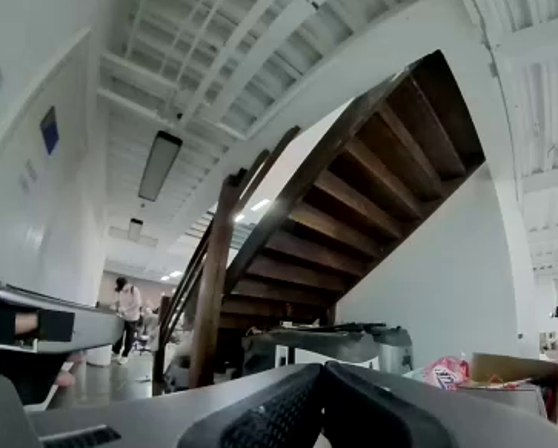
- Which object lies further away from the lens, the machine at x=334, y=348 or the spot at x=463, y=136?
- Probably the spot at x=463, y=136.
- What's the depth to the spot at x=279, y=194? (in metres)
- That's 1.695m.
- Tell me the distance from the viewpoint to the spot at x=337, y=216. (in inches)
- The depth is 74.9in.
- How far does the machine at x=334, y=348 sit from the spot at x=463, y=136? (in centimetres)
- About 198.2cm, straight-line.
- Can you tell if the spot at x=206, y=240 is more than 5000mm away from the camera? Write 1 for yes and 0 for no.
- 0
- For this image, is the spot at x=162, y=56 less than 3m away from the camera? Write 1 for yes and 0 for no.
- 1
